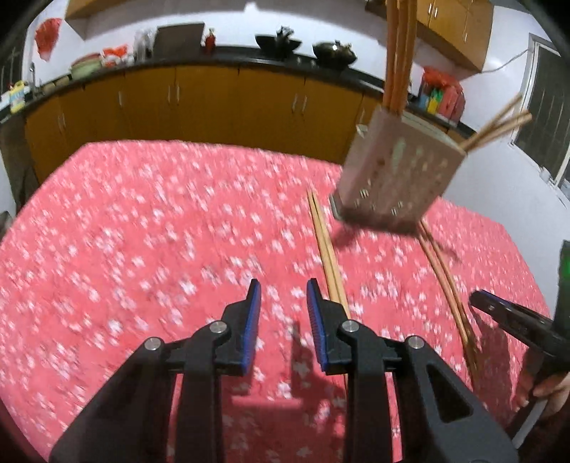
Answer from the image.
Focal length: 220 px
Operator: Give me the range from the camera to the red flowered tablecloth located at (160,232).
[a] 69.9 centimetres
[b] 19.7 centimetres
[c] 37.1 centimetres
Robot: [b]
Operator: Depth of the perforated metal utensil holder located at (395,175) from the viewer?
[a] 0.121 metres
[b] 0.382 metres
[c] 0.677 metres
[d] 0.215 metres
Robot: [d]
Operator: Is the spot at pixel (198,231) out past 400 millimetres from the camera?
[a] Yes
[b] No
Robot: [b]
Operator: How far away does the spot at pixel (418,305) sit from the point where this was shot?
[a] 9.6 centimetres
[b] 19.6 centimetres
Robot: [b]
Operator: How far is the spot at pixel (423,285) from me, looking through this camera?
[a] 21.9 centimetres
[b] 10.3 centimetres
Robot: [a]
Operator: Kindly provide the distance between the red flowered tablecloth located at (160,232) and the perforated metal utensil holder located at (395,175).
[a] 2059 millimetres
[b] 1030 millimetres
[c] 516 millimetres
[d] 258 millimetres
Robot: [d]
